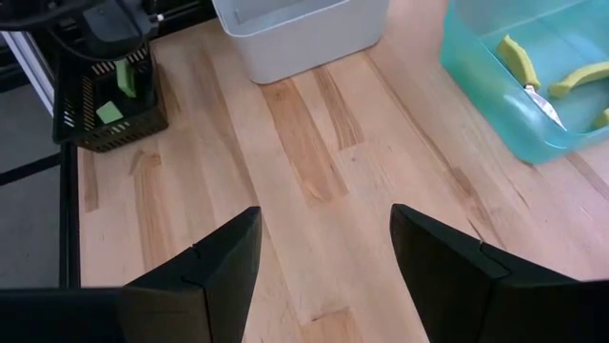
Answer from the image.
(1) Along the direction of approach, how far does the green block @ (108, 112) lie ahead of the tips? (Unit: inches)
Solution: 10.8 in
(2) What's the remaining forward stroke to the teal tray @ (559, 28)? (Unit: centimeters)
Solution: 31.0 cm
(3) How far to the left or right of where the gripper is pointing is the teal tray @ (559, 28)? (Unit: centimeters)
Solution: right 29.7 cm
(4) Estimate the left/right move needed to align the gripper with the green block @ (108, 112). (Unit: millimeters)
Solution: left 243 mm
